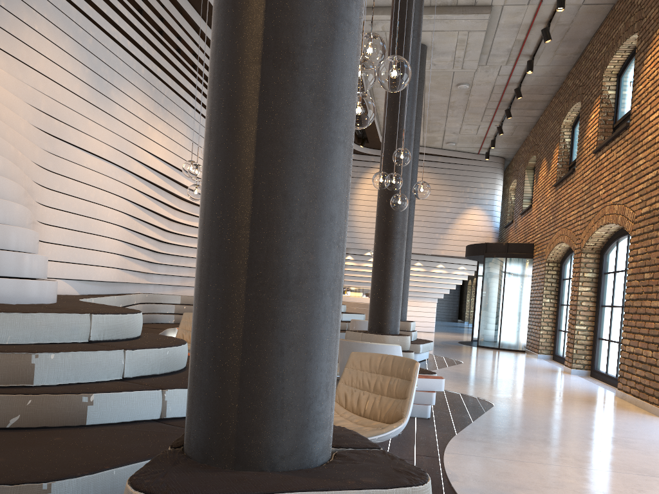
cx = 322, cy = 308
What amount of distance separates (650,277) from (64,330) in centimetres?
667

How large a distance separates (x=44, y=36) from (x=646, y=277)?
7.29 metres

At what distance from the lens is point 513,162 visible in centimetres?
1882

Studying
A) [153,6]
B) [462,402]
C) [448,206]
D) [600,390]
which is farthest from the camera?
[448,206]

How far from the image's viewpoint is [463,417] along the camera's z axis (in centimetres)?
562

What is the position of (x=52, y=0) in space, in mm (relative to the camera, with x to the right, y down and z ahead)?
(-2662, -3034, 5585)

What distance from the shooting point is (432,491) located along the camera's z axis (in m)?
3.38

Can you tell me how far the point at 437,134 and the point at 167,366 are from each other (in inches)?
601

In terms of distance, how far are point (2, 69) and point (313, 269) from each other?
200 inches

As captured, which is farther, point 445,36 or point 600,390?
point 445,36

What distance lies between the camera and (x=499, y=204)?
62.8 feet

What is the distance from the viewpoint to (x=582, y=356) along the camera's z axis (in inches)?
397

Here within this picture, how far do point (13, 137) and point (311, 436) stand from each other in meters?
4.74

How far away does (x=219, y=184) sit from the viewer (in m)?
1.30

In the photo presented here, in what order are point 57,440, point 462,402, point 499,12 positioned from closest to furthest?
point 57,440 < point 462,402 < point 499,12

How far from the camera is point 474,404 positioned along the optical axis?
6432mm

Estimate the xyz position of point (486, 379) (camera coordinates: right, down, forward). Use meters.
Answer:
(2.49, 1.08, 8.65)

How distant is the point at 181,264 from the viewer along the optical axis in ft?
34.0

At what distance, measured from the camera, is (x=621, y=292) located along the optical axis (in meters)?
8.97

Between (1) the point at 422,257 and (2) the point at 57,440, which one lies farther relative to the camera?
(1) the point at 422,257

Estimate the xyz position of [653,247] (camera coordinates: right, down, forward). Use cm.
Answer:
(405, -74, 694)

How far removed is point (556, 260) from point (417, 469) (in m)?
12.6

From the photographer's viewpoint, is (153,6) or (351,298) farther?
(351,298)
